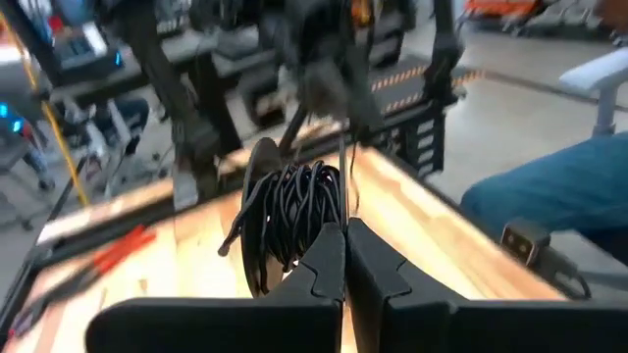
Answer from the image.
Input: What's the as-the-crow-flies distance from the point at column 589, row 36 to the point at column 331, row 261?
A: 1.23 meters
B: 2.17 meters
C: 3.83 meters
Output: C
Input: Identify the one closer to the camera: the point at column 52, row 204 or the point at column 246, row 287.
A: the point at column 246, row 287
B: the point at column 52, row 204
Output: A
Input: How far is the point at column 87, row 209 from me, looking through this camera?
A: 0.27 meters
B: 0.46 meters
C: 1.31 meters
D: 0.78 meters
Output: D
